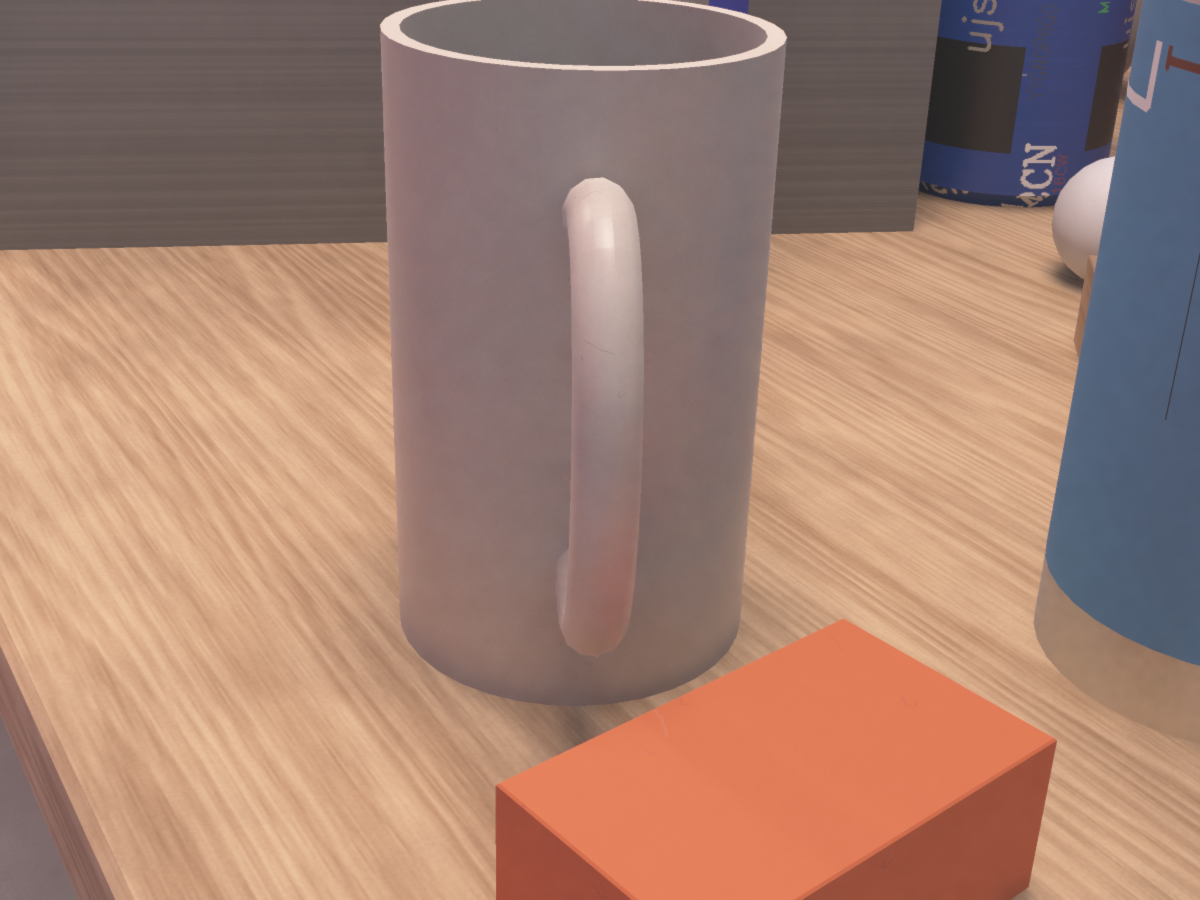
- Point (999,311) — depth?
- 45.0 centimetres.
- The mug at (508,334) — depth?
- 23.6 centimetres.
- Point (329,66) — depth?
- 46.5 centimetres.
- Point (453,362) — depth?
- 24.4 centimetres.
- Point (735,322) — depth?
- 24.7 centimetres.
